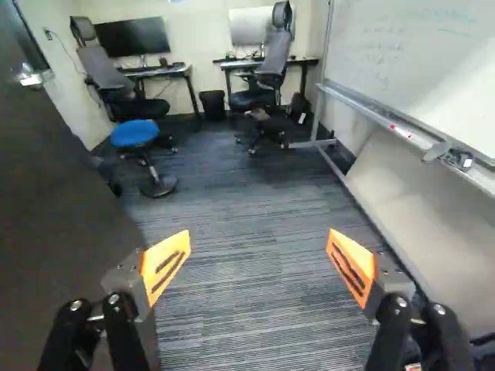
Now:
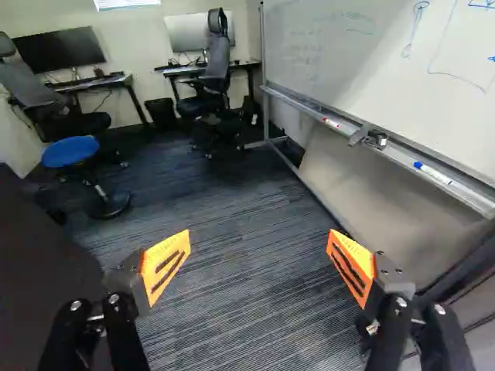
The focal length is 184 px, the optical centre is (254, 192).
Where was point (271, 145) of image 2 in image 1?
[318, 147]
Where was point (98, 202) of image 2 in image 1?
[150, 182]
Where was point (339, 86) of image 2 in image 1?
[417, 91]
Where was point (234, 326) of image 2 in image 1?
[260, 327]
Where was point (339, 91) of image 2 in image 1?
[418, 98]
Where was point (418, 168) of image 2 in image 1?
out of view
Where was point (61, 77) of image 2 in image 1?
[131, 63]
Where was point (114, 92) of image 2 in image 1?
[174, 81]
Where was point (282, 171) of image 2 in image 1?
[327, 176]
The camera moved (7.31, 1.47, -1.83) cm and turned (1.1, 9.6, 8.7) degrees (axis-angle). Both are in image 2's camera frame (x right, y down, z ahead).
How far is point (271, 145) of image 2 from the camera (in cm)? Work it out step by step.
In image 1: (318, 147)
Lens distortion: small
Without the rotation = (318, 147) rotated by (-1.1, -9.6, -8.7) degrees = (278, 146)
Disparity in x = 278 - 271 = 7 px, too small to triangulate
Estimated depth ≈ 202.1 cm
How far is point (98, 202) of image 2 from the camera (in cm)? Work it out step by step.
In image 1: (150, 182)
Lens distortion: small
Without the rotation = (150, 182) rotated by (-1.1, -9.6, -8.7) degrees = (105, 205)
Disparity in x = 105 - 98 = 7 px, too small to triangulate
Estimated depth ≈ 145.9 cm
